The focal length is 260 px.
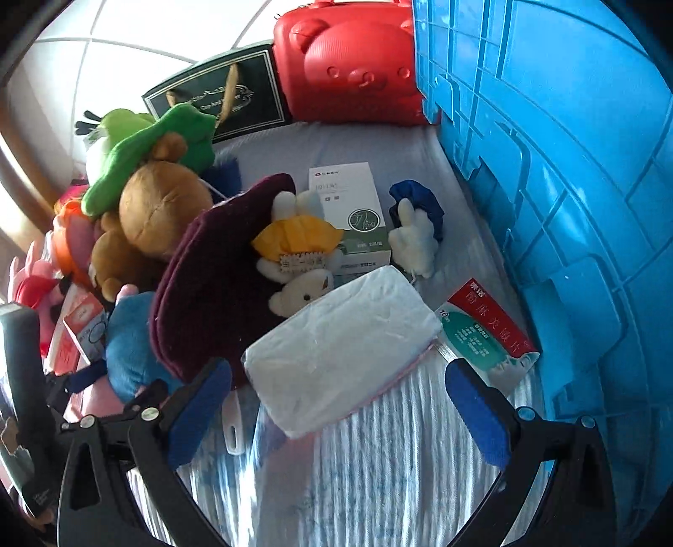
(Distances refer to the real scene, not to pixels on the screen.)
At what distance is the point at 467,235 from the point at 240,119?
444 mm

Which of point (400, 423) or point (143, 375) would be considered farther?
point (400, 423)

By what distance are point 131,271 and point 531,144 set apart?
0.367m

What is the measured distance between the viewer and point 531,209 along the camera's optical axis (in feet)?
0.416

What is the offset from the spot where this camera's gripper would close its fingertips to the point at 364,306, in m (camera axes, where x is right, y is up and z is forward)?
(0.012, 0.026, -0.009)

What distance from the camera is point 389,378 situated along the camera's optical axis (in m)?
0.105

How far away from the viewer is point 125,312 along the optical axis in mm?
170

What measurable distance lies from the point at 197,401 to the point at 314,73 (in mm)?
429

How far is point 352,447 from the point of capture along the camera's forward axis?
18.5 centimetres

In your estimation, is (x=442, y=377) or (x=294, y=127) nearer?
(x=442, y=377)

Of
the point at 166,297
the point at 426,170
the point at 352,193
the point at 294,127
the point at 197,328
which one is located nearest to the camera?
the point at 166,297

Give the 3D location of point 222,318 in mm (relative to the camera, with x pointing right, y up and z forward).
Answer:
(-85, -25, 179)

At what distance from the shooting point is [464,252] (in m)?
0.259

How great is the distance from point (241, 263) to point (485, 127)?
0.741 ft

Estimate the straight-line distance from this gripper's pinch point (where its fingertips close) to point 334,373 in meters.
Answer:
0.023

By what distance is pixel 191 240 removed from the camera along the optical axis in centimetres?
14.4

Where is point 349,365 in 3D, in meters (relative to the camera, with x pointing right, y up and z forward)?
(0.006, -0.035, 0.108)

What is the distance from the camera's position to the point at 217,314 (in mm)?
175

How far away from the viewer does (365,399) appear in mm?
102

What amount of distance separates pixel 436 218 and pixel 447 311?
0.103 metres

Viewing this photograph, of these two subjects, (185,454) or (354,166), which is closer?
(185,454)

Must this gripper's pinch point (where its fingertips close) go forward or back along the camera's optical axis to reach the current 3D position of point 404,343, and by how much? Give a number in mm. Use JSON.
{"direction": "back", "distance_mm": 19}

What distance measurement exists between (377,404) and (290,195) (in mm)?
191

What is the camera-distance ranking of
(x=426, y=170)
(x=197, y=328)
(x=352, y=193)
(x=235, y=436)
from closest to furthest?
(x=197, y=328) → (x=235, y=436) → (x=352, y=193) → (x=426, y=170)

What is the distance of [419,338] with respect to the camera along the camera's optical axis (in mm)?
111

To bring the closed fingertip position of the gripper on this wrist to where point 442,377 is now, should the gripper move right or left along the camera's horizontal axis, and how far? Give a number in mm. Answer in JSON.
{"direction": "right", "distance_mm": 93}

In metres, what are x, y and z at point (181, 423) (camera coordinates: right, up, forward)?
(-0.051, -0.046, 0.065)
